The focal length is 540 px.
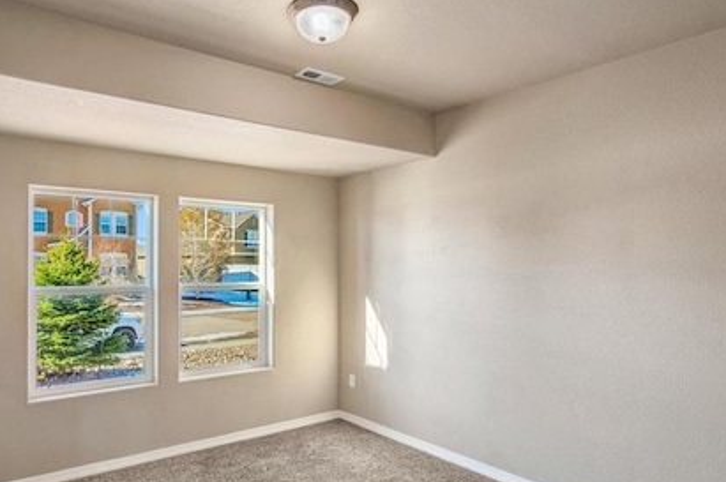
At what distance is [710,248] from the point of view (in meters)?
2.86

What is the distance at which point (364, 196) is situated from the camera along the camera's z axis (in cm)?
484

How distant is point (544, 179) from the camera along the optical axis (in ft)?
11.6

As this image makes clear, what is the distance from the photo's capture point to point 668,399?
2.97m

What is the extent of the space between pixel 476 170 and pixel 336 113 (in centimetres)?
110

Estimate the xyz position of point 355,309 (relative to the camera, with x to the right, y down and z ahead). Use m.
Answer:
(-0.08, 0.63, 4.92)

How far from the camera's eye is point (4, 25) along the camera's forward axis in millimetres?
2264

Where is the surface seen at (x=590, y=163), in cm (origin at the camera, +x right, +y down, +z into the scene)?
(132, -45, 333)

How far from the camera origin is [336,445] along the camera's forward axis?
4244 millimetres

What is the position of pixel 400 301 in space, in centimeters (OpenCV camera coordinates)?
(29, 50, 448)

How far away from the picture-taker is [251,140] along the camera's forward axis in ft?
11.7

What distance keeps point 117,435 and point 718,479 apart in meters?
3.59

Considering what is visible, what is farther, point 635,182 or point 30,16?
point 635,182

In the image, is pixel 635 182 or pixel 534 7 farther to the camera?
pixel 635 182

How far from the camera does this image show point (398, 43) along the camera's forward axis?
2.91 m

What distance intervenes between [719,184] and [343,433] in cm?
320

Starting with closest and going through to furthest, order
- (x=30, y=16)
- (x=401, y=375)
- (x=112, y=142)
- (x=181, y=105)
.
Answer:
(x=30, y=16)
(x=181, y=105)
(x=112, y=142)
(x=401, y=375)

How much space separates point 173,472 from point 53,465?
2.57ft

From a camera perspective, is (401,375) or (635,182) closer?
(635,182)

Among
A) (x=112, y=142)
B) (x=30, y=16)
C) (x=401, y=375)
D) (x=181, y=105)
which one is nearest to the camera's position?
(x=30, y=16)

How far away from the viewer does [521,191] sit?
3666 millimetres

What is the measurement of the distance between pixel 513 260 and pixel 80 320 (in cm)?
303

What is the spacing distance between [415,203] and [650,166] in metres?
1.71
